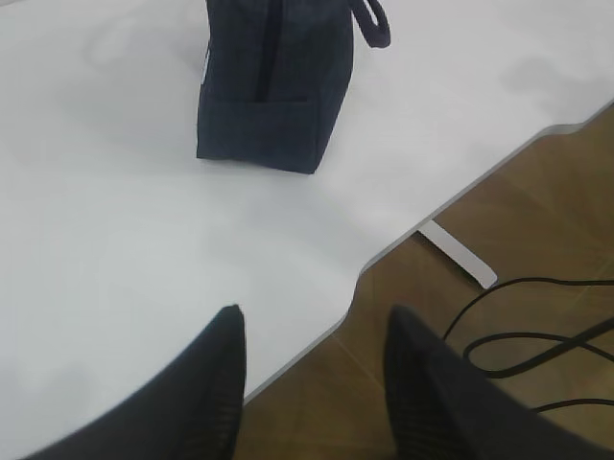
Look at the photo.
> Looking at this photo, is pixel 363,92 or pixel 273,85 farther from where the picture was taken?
pixel 363,92
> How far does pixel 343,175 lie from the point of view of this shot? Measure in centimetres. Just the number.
48.3
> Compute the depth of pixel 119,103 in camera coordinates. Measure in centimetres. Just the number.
51.7
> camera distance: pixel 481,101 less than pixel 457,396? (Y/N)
N
